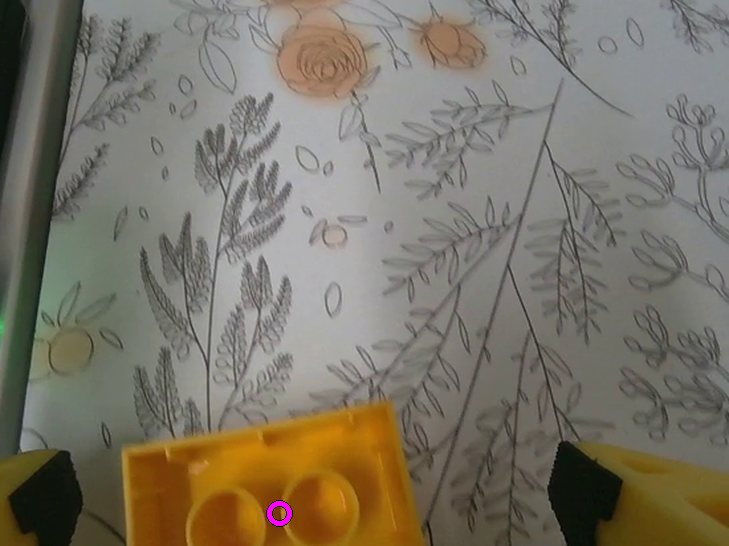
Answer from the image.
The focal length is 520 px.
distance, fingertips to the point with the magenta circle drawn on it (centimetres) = 1.0
